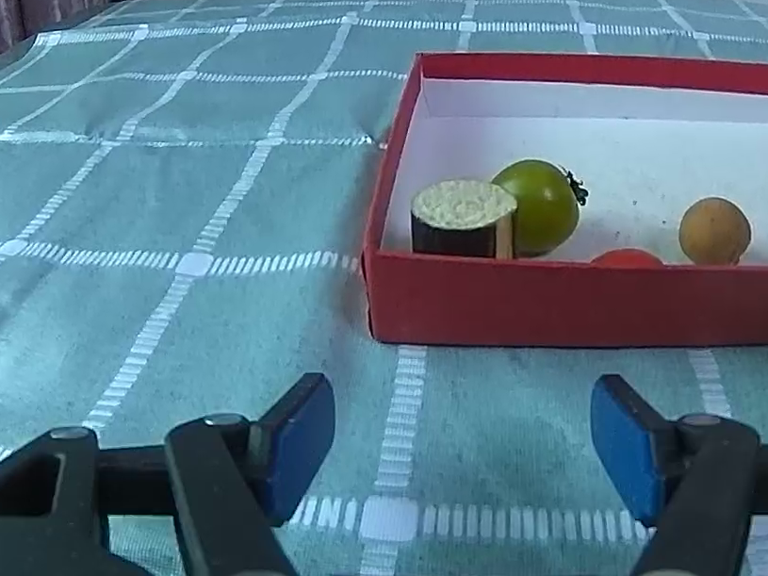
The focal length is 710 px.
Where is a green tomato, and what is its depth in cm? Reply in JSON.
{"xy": [549, 196], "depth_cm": 24.1}
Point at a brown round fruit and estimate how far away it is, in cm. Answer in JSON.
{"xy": [711, 230], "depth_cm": 23.5}
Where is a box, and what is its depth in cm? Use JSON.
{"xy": [654, 137], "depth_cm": 34.2}
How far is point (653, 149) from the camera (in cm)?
33.1
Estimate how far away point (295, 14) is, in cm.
58.1
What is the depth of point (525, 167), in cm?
24.7
